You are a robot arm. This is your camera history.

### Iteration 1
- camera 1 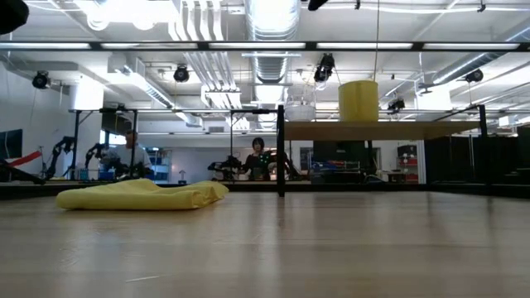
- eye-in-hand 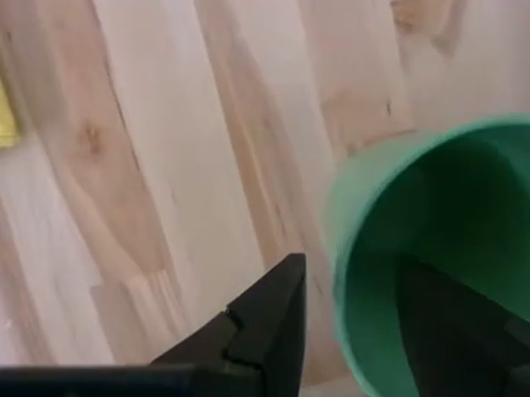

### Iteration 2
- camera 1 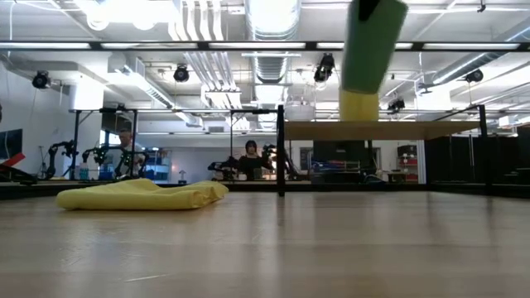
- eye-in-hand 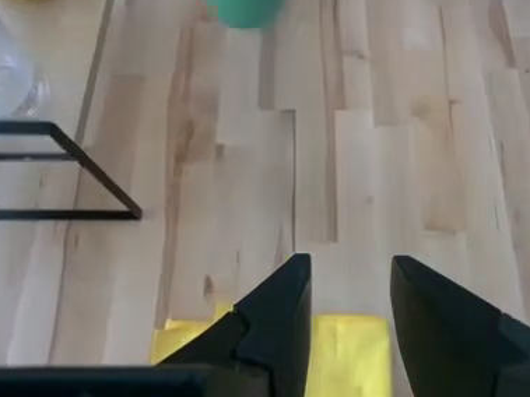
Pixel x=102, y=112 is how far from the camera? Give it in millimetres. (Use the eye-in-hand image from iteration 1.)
Approx. 226 millimeters
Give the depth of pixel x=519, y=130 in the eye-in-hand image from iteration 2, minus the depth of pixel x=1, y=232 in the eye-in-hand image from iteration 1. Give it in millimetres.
261 millimeters
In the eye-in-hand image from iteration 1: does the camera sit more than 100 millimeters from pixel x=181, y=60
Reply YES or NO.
YES
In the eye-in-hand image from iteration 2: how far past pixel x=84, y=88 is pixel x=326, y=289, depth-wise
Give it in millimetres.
Approx. 77 millimeters
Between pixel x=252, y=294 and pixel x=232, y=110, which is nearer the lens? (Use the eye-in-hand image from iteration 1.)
Pixel x=252, y=294
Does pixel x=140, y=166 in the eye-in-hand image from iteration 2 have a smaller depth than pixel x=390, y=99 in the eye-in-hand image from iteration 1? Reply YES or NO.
NO
